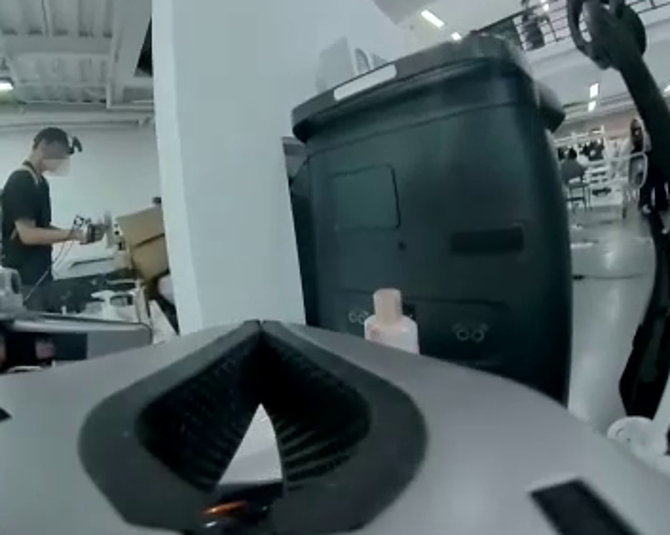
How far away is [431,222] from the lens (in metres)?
0.524

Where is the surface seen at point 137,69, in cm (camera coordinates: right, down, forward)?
(-203.8, -202.8, 206.4)

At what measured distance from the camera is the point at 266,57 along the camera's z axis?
0.544 meters

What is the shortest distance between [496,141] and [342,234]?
35.4 cm

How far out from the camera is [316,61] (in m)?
1.788

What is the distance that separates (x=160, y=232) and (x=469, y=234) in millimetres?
1760

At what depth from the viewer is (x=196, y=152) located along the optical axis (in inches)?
18.17

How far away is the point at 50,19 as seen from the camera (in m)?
1.033

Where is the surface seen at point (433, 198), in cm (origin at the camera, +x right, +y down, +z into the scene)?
(17.9, -11.6, 51.0)

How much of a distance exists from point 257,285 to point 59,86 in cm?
381.9

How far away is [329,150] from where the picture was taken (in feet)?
2.014

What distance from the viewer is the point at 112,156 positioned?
2.802 meters

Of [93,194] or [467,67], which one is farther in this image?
[93,194]

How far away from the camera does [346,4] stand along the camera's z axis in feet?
6.546

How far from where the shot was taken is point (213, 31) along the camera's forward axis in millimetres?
437

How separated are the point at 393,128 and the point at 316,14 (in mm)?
2121

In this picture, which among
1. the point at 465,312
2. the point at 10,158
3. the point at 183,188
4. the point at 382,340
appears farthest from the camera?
the point at 10,158

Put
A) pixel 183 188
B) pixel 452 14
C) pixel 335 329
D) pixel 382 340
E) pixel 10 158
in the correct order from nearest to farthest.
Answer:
pixel 382 340
pixel 183 188
pixel 335 329
pixel 10 158
pixel 452 14

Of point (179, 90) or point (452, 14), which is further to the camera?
point (452, 14)

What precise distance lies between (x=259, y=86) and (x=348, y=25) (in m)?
2.261

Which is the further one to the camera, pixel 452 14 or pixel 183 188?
pixel 452 14

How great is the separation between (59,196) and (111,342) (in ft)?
12.887

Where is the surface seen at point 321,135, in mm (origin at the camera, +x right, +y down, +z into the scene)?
(-22, -298, 614)
